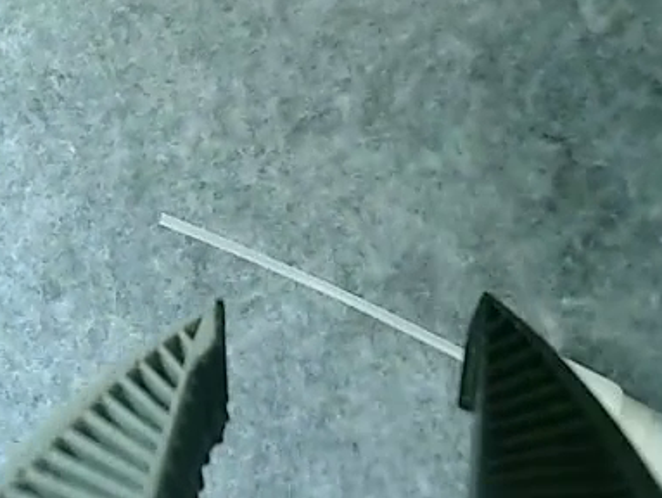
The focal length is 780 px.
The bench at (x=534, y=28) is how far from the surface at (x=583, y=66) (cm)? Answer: ~1.6 centimeters
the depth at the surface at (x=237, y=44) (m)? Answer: ~0.225 meters
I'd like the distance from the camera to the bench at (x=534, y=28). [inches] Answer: ~8.1 inches
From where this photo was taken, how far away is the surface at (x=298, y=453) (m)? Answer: ~0.220 meters
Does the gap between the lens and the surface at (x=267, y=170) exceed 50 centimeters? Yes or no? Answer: No
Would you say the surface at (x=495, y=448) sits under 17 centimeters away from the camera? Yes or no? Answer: Yes
